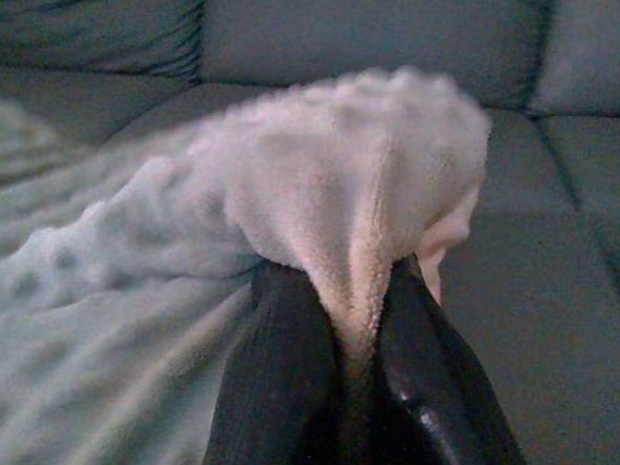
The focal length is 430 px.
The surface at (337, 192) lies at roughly 77 millimetres from the camera.
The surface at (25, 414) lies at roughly 87 millimetres from the camera.
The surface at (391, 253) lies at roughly 73 millimetres from the camera.
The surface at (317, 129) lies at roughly 97 millimetres from the camera.
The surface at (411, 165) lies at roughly 88 millimetres from the camera.
